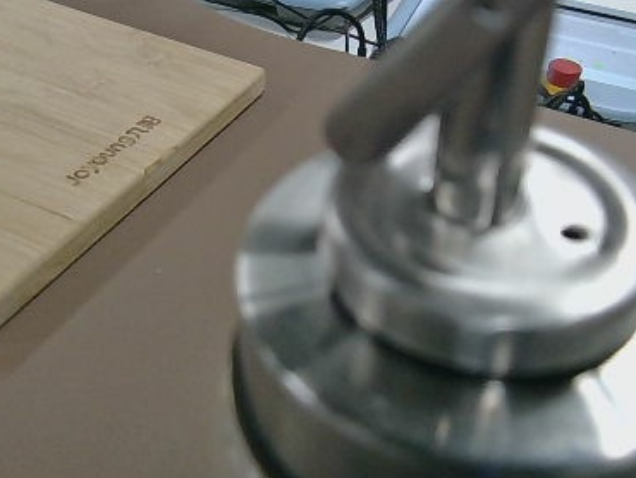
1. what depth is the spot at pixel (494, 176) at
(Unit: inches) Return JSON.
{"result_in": 6.1}
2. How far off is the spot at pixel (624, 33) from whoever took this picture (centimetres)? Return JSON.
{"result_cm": 79.1}
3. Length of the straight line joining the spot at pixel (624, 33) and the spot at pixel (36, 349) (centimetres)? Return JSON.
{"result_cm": 68.1}
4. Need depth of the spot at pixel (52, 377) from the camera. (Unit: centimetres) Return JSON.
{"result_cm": 31.1}
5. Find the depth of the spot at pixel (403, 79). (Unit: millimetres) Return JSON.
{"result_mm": 142}
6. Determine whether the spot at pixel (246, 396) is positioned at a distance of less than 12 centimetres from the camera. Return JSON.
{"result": false}
